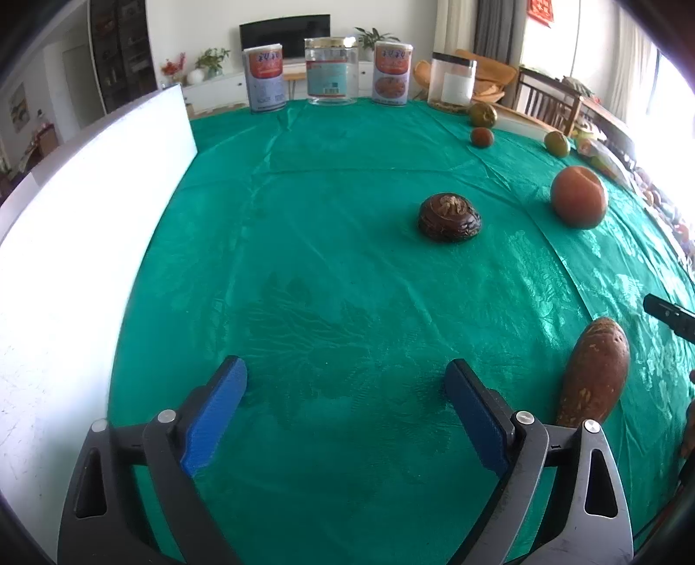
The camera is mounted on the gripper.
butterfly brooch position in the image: Not in the image.
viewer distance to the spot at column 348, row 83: 14 in.
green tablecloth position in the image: column 330, row 261
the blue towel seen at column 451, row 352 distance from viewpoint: No blue towel in view.
